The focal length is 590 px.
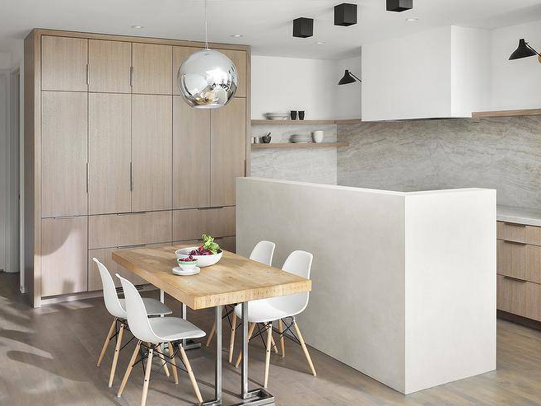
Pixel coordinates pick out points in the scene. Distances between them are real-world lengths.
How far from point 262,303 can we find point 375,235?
907 millimetres

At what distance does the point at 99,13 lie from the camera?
484 cm

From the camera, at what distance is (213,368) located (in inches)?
159

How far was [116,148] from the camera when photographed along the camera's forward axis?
5833 millimetres

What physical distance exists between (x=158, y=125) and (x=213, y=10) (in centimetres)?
164

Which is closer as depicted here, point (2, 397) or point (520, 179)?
point (2, 397)

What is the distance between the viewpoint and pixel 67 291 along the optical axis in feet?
18.9

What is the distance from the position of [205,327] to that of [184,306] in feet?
2.33

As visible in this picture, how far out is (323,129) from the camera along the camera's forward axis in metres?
7.66

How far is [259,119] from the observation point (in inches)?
283

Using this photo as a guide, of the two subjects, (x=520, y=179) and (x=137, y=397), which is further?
(x=520, y=179)

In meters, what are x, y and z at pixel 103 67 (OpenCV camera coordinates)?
(-1.61, -1.31, 5.71)

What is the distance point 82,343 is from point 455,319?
276 cm

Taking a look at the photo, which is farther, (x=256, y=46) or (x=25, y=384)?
(x=256, y=46)

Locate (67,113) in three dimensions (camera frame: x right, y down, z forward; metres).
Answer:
(-1.91, -0.84, 5.59)

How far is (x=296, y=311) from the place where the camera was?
12.4 feet

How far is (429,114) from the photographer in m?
5.68

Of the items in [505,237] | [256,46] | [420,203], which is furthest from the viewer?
[256,46]

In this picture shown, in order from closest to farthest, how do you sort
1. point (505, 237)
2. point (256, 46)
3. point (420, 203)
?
point (420, 203), point (505, 237), point (256, 46)

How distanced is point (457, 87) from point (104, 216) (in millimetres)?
3570

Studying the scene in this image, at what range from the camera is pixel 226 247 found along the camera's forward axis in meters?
6.56

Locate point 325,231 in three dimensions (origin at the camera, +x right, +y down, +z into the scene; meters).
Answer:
(0.39, 0.20, 4.17)

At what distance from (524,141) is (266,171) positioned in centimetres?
301
